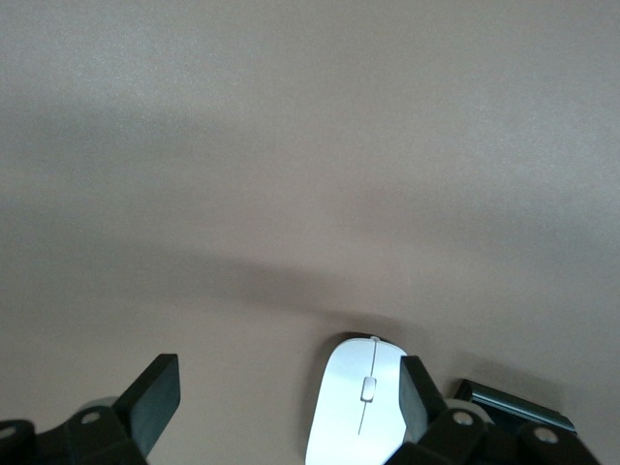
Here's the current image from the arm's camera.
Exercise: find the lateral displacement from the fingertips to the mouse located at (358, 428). About 1.5 in right, I think.
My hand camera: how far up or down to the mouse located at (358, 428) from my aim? 2.3 in down relative to the gripper axis.
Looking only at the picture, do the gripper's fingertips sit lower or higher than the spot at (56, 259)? In the picture, the gripper's fingertips appear lower than the spot at (56, 259).
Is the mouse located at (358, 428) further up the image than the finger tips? No.
